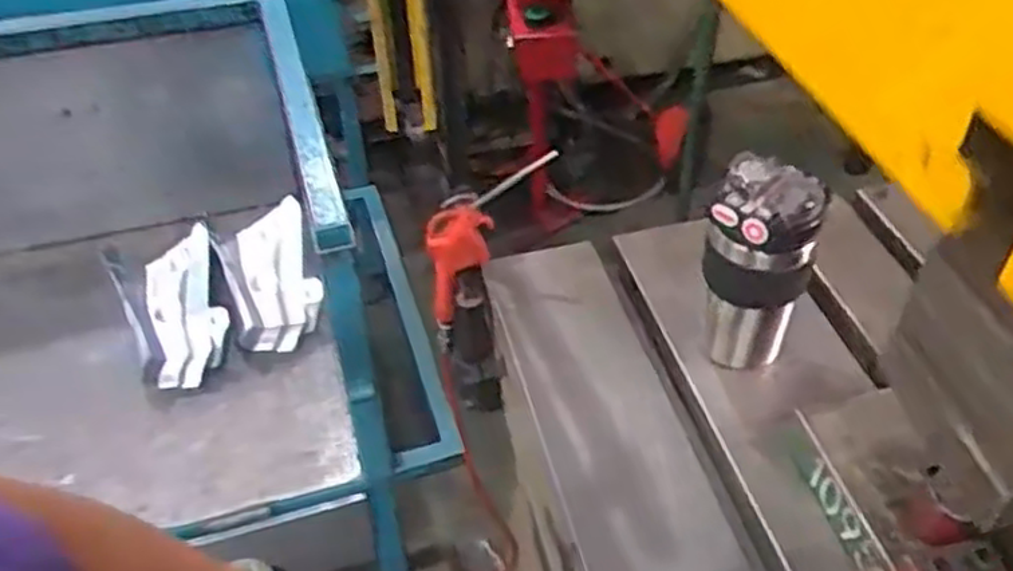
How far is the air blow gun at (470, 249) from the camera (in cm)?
85.3
